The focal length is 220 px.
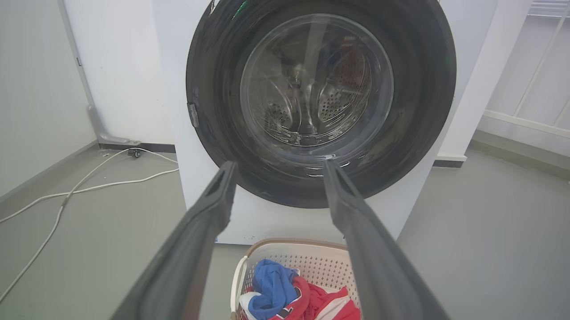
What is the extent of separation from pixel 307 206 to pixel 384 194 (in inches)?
8.20

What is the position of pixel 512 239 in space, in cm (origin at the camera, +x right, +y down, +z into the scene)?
(85.6, 32.1, 76.0)

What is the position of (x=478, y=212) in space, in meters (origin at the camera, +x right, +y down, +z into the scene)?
(0.829, 0.250, 0.891)

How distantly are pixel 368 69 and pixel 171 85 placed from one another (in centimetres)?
39.7

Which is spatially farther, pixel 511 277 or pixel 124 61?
pixel 124 61

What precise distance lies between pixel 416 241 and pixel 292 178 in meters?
0.57

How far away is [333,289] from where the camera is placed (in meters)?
0.57

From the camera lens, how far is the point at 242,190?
1.829 ft

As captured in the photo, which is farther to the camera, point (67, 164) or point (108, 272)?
point (67, 164)

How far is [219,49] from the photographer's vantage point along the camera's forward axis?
378 mm

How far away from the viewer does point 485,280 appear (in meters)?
0.62

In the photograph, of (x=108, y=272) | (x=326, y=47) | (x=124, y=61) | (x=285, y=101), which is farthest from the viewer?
(x=124, y=61)

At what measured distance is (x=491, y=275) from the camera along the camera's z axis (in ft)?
2.10

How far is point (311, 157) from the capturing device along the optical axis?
1.756 ft

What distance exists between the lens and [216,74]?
40.2 centimetres

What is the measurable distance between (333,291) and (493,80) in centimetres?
118.9

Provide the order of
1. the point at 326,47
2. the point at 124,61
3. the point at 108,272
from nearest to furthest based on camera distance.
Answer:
the point at 326,47
the point at 108,272
the point at 124,61

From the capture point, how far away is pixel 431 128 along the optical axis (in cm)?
41.7

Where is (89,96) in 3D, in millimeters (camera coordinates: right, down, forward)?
(-959, -289, 1039)

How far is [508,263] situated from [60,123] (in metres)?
1.82

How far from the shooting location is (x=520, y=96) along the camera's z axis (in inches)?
53.26

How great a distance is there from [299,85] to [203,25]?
0.703 feet

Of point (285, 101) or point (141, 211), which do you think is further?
point (141, 211)
